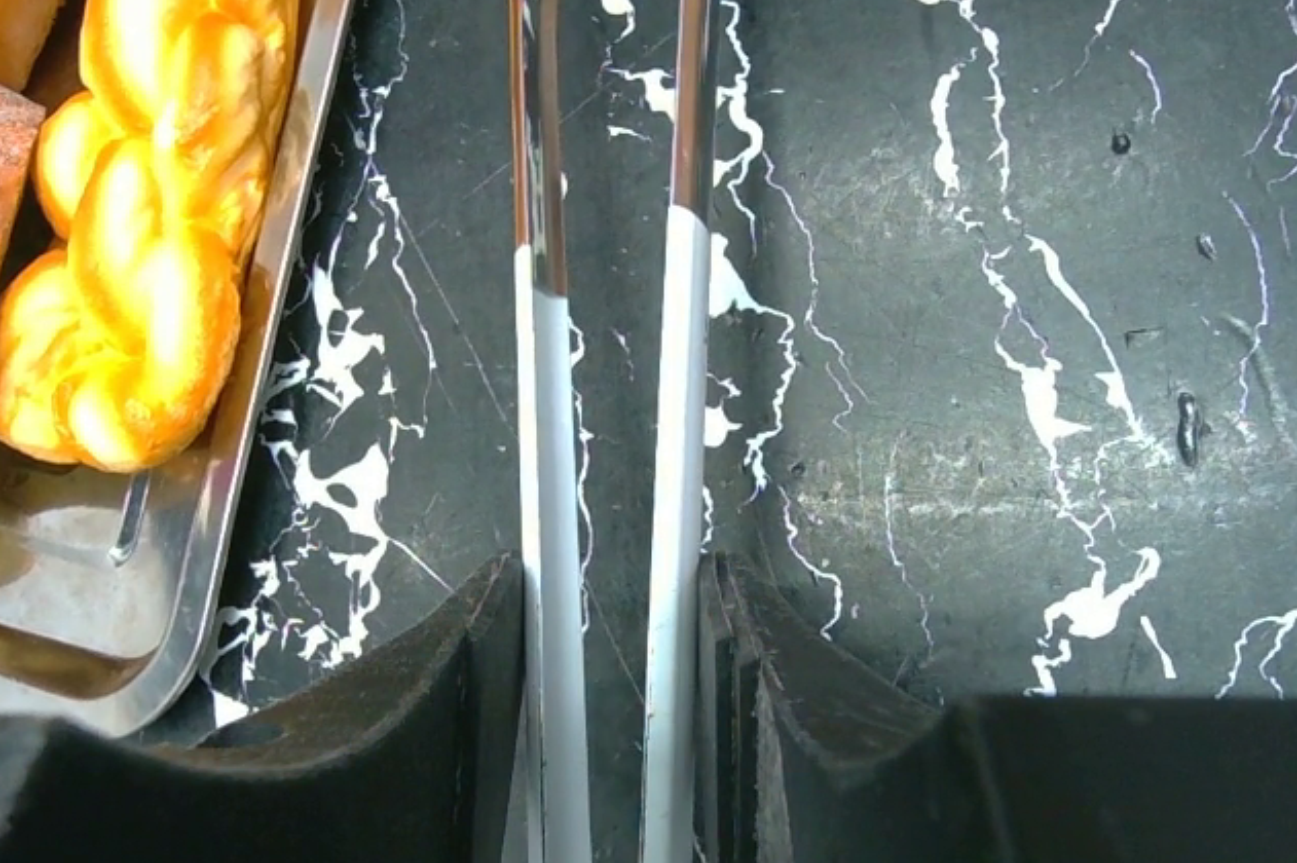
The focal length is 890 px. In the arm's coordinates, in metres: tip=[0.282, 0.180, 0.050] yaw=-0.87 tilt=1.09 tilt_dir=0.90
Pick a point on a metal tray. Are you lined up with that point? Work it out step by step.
Metal tray: at (62, 619)
Going straight down, the gripper lands at: (664, 579)
Gap right in the image ≈ -0.175 m
Gap up in the image ≈ -0.006 m
Image right, in the arm's axes = (cos(yaw), sin(yaw)) = (cos(-0.87), sin(-0.87)) = (0.645, -0.764)
Image up, in the arm's axes = (-sin(yaw), cos(yaw)) = (0.764, 0.645)
Move = gap right · image right + gap up · image up = -0.175 · (0.645, -0.764) + (-0.006) · (0.764, 0.645) = (-0.117, 0.130) m
Target = tip + move = (0.282, 0.180) + (-0.117, 0.130) = (0.165, 0.310) m
Distance to move = √((-0.117)² + 0.130²) = 0.175 m
Lined up (within 0.02 m)? 0.175 ≥ 0.02, so no
